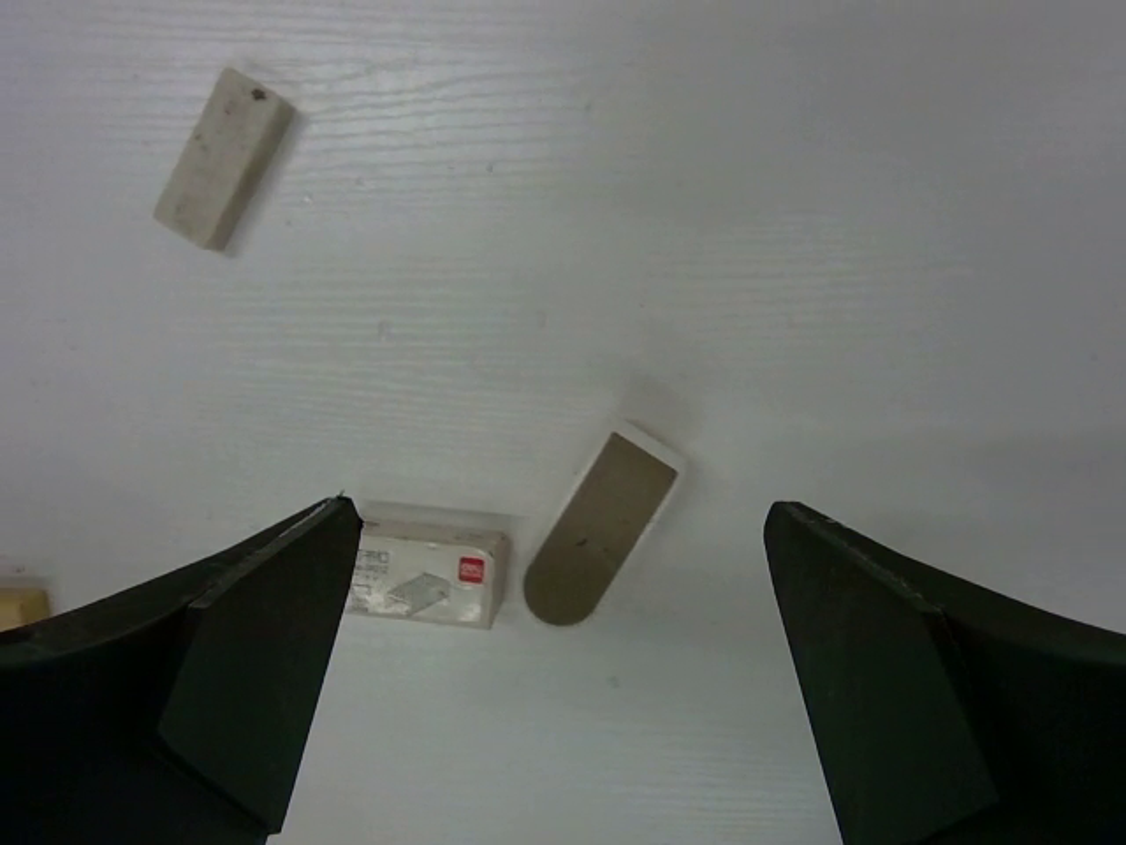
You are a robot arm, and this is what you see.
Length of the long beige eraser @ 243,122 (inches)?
2.1 in
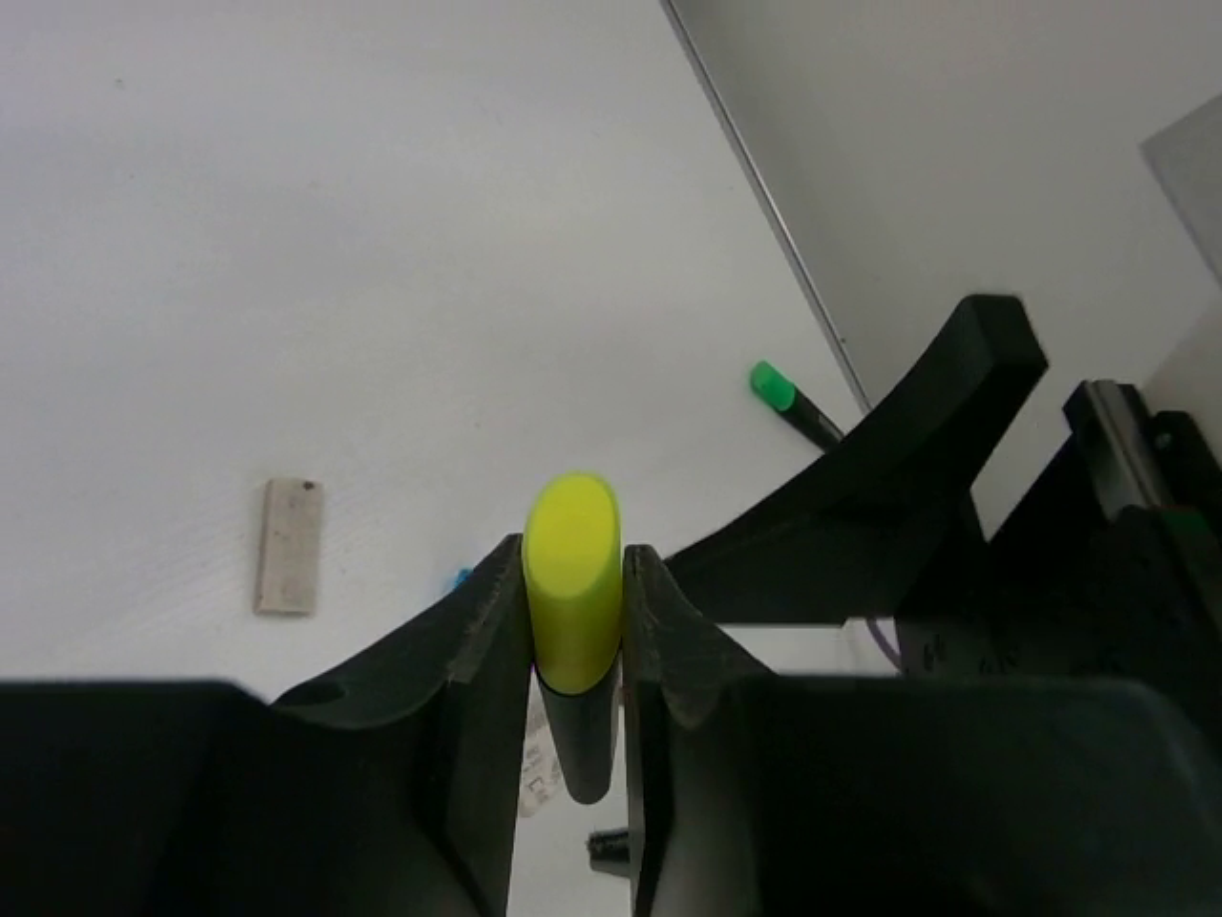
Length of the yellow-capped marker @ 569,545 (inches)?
1.5 in
